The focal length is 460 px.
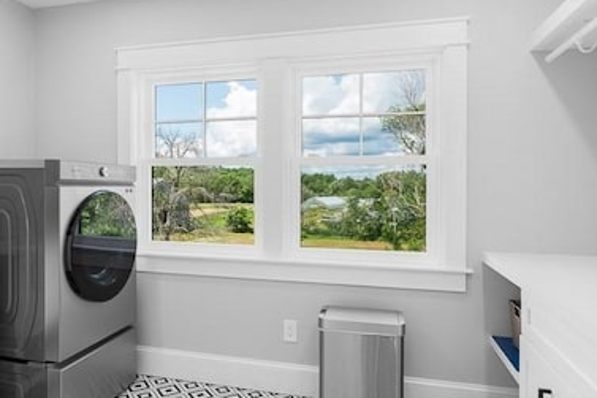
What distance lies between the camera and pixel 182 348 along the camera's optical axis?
9.47 feet

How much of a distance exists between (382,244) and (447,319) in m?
0.52

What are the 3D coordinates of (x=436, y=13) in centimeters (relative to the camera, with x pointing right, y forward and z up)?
(73, 256, 101)

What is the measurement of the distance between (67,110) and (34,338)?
1.61m

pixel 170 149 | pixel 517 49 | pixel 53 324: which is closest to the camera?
pixel 53 324

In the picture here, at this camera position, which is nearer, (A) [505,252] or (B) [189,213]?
(A) [505,252]

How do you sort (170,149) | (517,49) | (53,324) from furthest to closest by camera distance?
(170,149) → (517,49) → (53,324)

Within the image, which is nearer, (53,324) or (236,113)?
(53,324)

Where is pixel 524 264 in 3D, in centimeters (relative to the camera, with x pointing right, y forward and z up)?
(101, 219, -29)

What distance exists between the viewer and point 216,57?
2.78 meters

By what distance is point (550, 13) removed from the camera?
246cm

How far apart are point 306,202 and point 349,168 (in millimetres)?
327

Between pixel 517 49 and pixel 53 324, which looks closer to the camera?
pixel 53 324

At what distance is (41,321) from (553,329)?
2.13 meters

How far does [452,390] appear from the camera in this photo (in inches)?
102

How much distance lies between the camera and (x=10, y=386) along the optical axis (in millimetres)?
2133

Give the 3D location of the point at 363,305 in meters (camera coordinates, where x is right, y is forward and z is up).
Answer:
(0.36, 2.67, -0.60)

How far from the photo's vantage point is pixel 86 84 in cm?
298

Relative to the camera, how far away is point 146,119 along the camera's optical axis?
3.00 meters

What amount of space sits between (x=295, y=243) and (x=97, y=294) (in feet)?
3.84

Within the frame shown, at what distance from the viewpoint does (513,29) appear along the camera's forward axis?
8.17ft

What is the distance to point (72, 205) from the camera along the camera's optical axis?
2.16m

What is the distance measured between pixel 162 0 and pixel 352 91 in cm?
135
